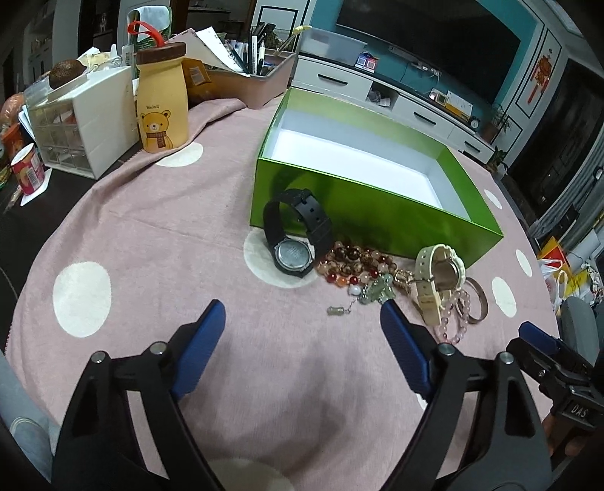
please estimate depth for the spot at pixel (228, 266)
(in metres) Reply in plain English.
The depth of the spot at pixel (228, 266) is 0.180 m.
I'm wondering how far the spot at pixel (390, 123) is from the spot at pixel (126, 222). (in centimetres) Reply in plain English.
A straight line from the spot at pixel (126, 222) to the spot at pixel (390, 123) would be 36.9 cm long.
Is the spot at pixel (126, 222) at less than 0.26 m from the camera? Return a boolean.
true
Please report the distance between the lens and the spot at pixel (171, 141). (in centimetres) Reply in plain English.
Measured from the camera, the spot at pixel (171, 141) is 24.4 cm away.
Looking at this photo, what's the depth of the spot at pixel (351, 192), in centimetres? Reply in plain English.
The spot at pixel (351, 192) sits 16.9 cm from the camera.
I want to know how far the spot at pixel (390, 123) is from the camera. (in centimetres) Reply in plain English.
Looking through the camera, the spot at pixel (390, 123) is about 30.6 cm away.
